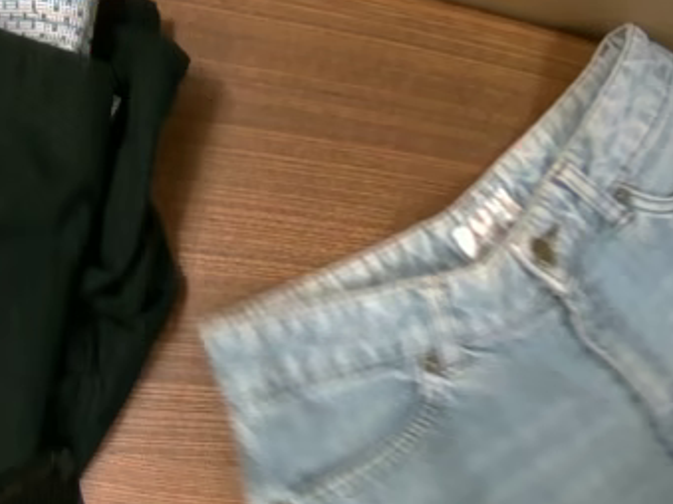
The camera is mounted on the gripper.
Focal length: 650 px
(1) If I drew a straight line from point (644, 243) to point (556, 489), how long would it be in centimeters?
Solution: 14.0
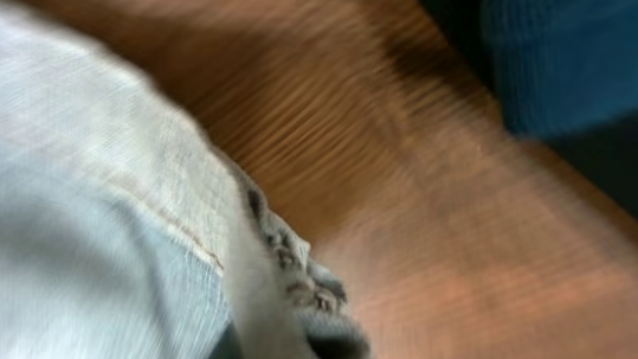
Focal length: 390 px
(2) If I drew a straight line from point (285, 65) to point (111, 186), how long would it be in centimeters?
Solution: 6.0
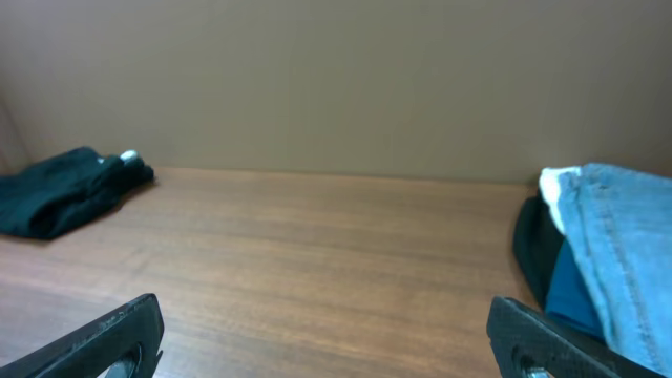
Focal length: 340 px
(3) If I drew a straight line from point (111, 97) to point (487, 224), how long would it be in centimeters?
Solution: 77.2
